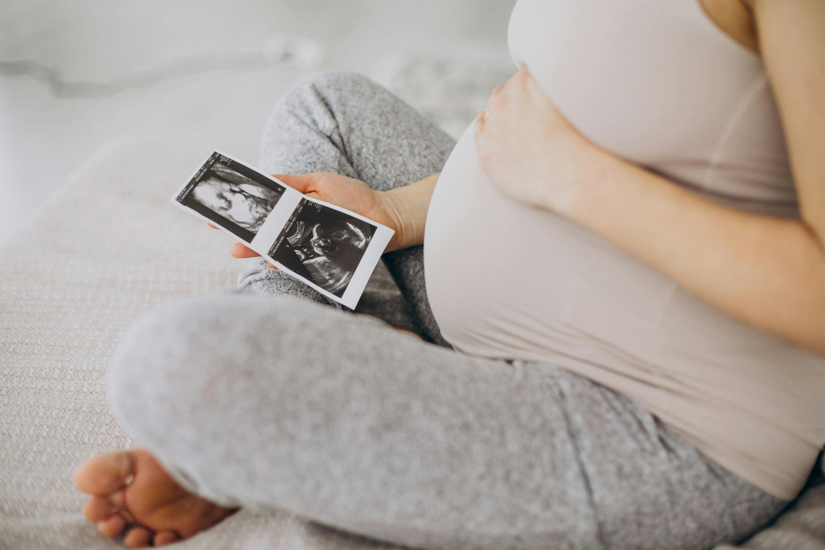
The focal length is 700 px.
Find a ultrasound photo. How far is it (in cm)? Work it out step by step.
Position in the image: (287, 227)
Edges: (190, 177), (373, 270)
Size in pixels = sqrt((373 - 190)^2 + (270 - 177)^2) = 205 px
Physical size: about 17.0 cm
Distance from the camera = focal length * physical size / size in pixels = 700 * 17.0 / 205 = 58.0 cm
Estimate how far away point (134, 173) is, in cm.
79.6
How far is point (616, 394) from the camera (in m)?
0.44
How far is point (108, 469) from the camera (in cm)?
43.4
